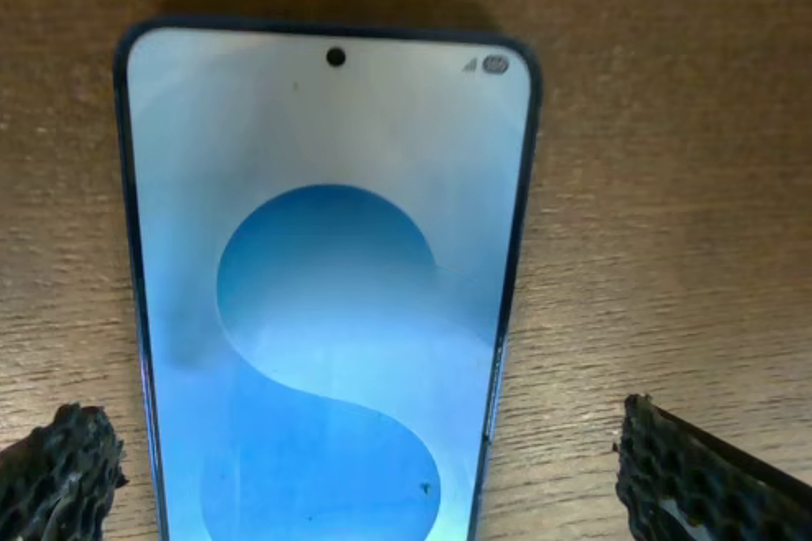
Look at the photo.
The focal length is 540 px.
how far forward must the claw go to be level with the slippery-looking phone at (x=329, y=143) About 31 mm along the axis.
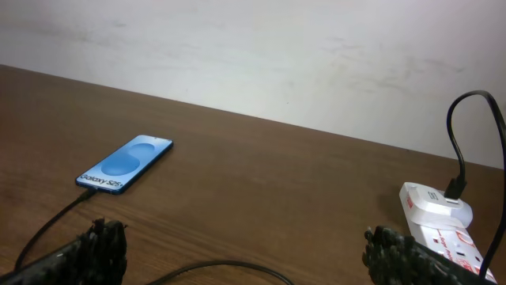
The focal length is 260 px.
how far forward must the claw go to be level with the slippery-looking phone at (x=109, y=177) About 244 mm along the axis.
